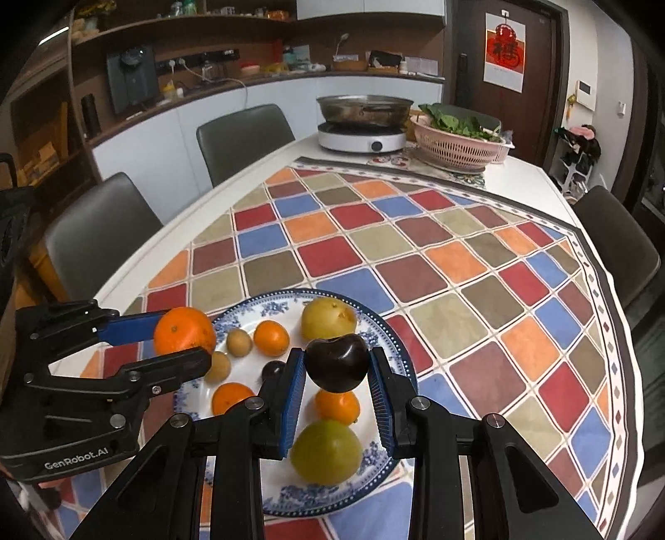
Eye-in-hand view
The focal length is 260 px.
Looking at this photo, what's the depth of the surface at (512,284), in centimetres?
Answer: Approximately 28.5 centimetres
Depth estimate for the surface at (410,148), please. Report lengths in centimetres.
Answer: Approximately 66.0 centimetres
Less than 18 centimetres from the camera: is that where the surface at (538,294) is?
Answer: No
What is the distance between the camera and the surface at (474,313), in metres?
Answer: Approximately 0.258 metres
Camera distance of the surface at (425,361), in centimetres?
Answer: Approximately 22.5 centimetres
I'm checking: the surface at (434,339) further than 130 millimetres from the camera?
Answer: Yes
